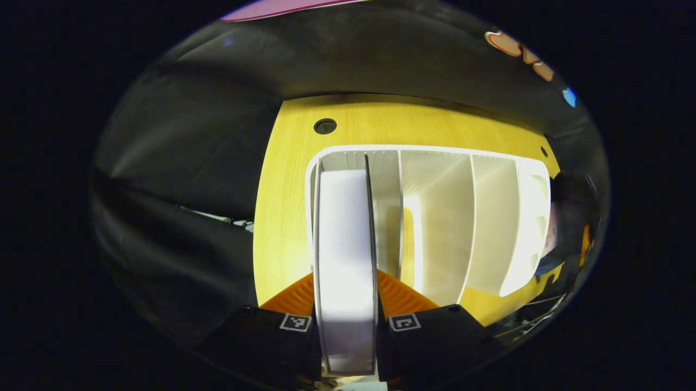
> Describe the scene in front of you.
My gripper with orange fingers is at a white binder-like object with dark edges, at a white rack with several upright dividers. The rack sits on a yellowish wood-look table with a round dark cable hole. Dark fabric-like material surrounds the table.
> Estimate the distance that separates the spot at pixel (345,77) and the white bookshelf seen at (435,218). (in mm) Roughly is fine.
As the crow flies, the spot at pixel (345,77) to the white bookshelf seen at (435,218) is 351 millimeters.
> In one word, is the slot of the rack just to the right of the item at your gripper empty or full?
Empty
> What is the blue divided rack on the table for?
The rack is white, not blue; its slots look made for holding upright items.
